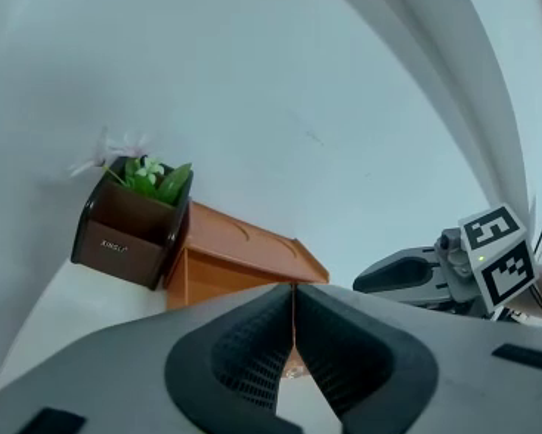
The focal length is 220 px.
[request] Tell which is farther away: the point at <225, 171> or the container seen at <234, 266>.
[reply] The point at <225, 171>.
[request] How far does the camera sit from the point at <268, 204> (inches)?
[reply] 18 inches.
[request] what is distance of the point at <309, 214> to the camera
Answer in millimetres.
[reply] 516 millimetres.
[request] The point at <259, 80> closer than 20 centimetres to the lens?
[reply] Nope.
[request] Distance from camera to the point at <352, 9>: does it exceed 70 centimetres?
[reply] Nope.
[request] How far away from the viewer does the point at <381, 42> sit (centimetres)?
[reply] 40 centimetres.
